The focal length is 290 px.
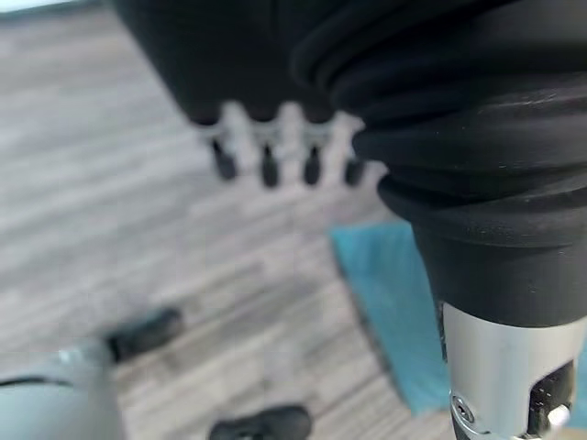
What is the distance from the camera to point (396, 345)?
619mm

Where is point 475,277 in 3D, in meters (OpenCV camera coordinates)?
(0.050, 0.012, 0.082)

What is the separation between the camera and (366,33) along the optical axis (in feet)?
0.204

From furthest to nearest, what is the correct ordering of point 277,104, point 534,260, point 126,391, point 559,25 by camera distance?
point 126,391, point 277,104, point 534,260, point 559,25

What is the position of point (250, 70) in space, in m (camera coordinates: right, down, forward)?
(-0.019, -0.066, 0.114)

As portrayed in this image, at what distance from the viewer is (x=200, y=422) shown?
0.544 m

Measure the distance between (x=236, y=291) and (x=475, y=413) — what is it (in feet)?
1.739

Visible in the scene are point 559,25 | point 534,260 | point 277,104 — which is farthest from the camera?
point 277,104

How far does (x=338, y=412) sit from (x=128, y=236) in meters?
0.566

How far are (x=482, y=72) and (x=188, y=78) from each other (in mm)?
106

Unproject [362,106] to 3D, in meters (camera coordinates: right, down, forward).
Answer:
(0.017, -0.035, 0.077)

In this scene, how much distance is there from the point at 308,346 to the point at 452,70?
604mm

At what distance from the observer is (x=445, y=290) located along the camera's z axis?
9.3cm

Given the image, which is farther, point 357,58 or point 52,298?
point 52,298

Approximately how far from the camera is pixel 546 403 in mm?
95

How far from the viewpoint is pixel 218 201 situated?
0.642 m

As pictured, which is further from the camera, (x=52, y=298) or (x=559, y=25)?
(x=52, y=298)

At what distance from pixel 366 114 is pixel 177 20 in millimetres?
62

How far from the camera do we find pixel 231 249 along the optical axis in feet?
2.030

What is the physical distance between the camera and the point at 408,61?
6.2 cm

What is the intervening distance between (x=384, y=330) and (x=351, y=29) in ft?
2.073

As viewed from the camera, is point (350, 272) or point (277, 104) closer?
point (277, 104)

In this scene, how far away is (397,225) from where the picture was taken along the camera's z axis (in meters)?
0.611
